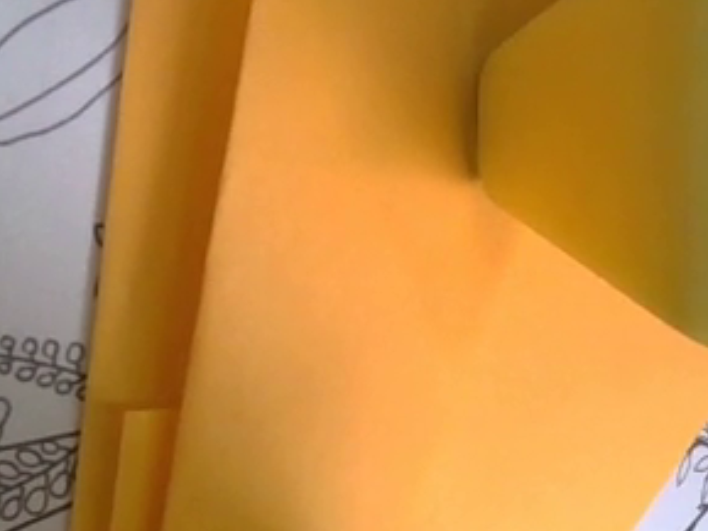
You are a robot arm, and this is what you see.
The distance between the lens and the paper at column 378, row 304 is 9.8 cm.
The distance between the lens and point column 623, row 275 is 8.0 cm.
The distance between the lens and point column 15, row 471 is 7.8 cm.
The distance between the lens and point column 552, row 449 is 11.7 cm.
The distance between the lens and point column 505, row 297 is 10.9 cm.
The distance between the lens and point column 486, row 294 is 10.7 cm.
